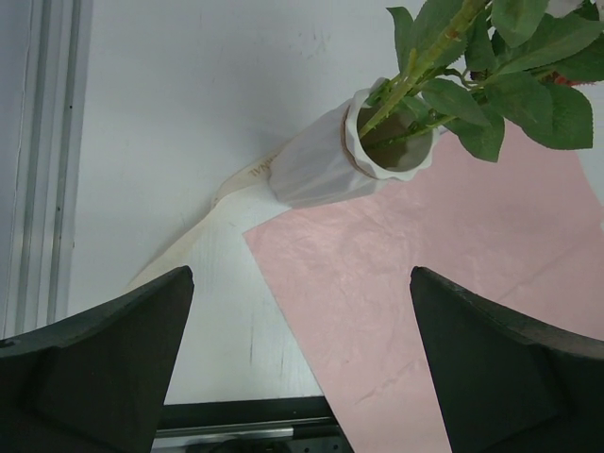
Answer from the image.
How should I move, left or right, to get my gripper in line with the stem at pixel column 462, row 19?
Right.

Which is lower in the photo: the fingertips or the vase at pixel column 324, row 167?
The fingertips.

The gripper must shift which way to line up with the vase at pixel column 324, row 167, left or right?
Right.

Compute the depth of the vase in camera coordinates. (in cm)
29.5 centimeters.

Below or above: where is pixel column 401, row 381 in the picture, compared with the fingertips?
Below.

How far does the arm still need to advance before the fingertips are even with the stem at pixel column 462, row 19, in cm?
8.1 centimeters.

